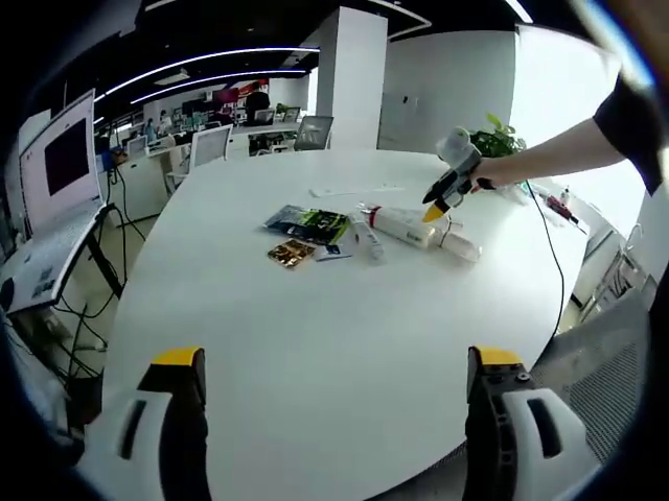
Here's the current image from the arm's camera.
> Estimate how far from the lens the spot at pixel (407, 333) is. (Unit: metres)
0.25 m or so.
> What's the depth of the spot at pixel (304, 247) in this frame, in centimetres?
I'd estimate 38 cm.
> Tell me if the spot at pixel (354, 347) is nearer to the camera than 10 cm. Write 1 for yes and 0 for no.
0
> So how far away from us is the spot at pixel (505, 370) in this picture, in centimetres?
Somewhere near 7 cm.
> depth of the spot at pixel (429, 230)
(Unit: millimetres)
384 mm from the camera.
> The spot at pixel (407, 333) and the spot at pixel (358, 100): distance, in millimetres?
Straight line: 3037 mm.
